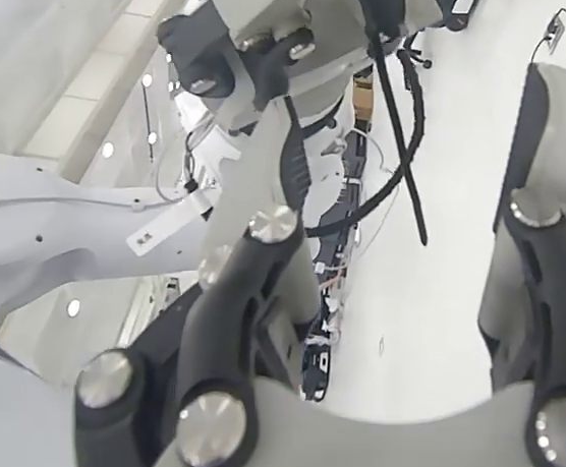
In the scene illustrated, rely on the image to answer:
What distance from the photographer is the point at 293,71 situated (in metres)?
0.152

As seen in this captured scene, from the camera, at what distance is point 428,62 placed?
298.8 centimetres

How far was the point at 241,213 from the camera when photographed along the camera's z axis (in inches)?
4.04

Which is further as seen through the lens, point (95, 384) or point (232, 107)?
point (232, 107)

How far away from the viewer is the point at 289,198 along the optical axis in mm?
105

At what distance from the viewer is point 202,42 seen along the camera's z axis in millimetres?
137

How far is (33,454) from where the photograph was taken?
331mm

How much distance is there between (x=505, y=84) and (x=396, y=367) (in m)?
1.585

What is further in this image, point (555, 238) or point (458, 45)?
point (458, 45)

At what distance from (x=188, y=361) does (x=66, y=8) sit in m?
5.441

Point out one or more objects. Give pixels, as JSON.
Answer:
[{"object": "zip tie", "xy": [399, 126]}]

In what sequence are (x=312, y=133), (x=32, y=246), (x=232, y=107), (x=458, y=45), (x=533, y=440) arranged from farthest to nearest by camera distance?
(x=458, y=45), (x=32, y=246), (x=312, y=133), (x=232, y=107), (x=533, y=440)

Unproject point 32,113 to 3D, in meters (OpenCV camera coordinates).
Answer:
(-2.249, -1.081, 4.644)

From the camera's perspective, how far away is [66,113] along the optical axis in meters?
4.804

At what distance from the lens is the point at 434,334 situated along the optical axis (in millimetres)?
2282

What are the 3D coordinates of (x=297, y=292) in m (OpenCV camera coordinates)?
(0.003, 0.010, 0.091)

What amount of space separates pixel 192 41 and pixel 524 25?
2.056 m

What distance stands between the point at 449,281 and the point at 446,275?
0.040m
